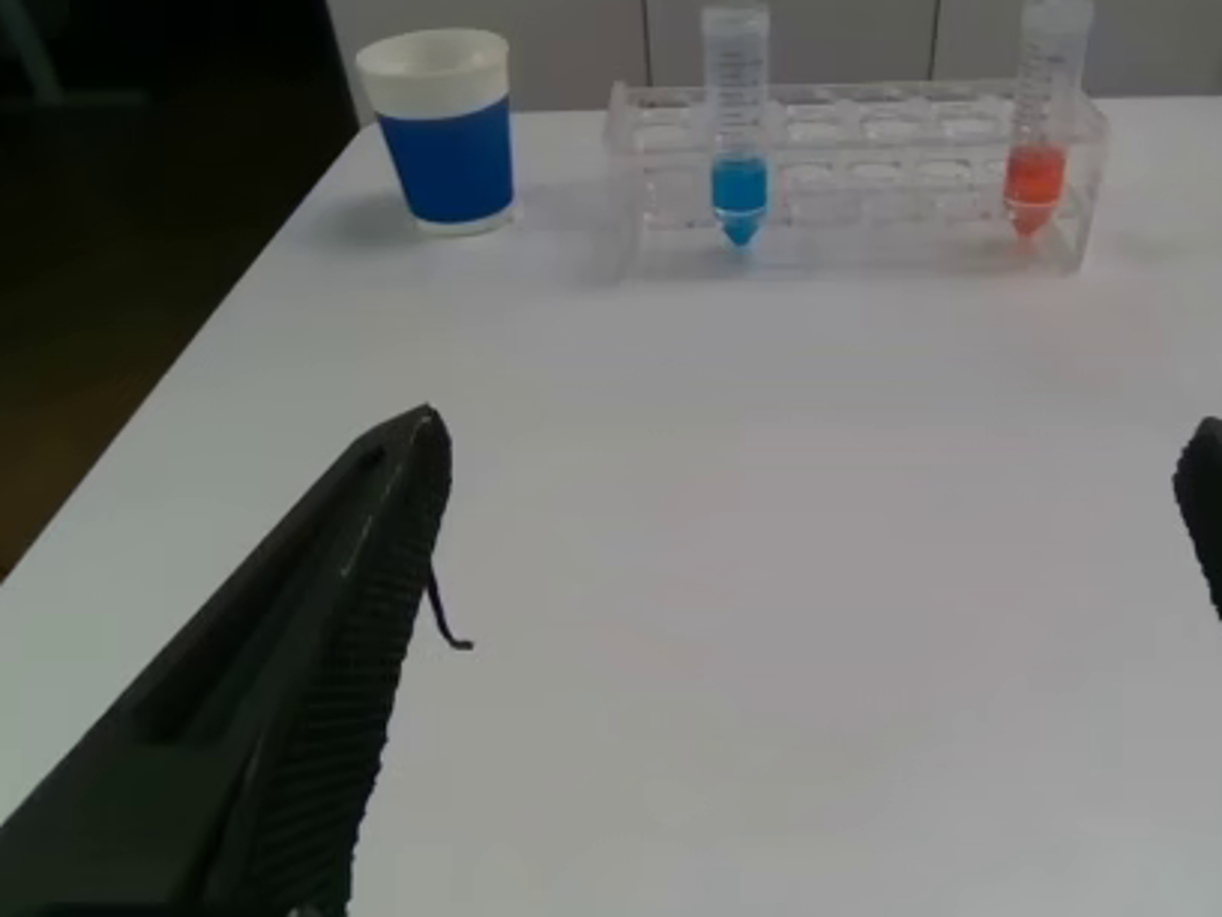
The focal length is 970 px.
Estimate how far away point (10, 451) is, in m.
1.642
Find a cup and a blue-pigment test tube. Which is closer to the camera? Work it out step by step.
Cup: at (423, 67), depth: about 52.1 cm
Blue-pigment test tube: at (735, 22), depth: about 43.9 cm
Compare the depths: 43.9 < 52.1
Closer to the camera: blue-pigment test tube
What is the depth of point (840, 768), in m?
0.279
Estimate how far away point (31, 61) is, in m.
2.903
